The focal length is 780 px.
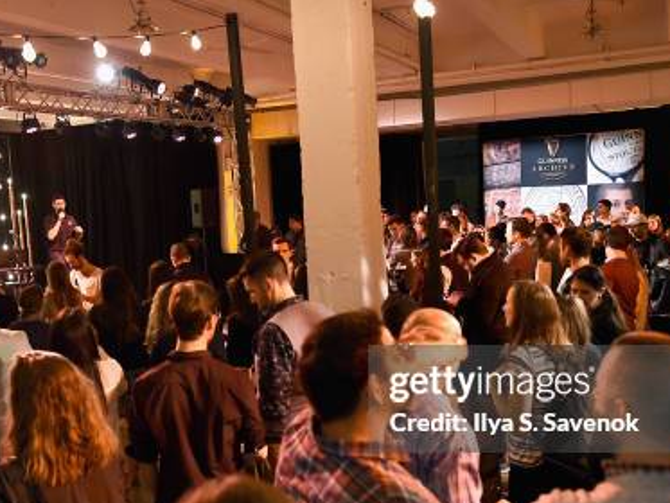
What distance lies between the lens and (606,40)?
11.0m

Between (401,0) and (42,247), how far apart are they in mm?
7727

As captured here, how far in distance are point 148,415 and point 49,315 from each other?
2131mm

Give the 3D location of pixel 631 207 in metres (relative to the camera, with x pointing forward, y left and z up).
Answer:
(11.36, -4.15, 0.61)

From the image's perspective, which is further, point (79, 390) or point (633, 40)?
point (633, 40)

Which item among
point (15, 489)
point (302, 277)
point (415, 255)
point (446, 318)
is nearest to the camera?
point (15, 489)

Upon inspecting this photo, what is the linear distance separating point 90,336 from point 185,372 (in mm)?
806

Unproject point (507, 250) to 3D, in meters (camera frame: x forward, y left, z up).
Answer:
(7.73, -1.67, 0.00)

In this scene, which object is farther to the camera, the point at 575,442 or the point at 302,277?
the point at 302,277

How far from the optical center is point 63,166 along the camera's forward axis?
12.9 metres

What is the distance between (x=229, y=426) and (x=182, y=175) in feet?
39.2

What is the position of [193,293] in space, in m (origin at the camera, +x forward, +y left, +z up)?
(2.64, 0.49, -0.15)

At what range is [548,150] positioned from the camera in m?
13.4

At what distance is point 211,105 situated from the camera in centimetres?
1116

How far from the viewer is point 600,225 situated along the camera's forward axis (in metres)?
9.82

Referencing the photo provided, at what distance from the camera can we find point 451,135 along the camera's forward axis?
14.1m

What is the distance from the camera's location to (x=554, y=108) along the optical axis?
1187cm

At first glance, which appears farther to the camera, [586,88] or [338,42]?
[586,88]

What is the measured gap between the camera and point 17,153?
41.6 feet

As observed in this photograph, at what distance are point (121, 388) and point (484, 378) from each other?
5.06 feet

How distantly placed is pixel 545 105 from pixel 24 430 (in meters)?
11.0

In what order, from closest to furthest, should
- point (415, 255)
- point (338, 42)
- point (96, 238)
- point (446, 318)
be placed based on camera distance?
point (446, 318)
point (338, 42)
point (415, 255)
point (96, 238)

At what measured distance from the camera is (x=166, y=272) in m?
5.30
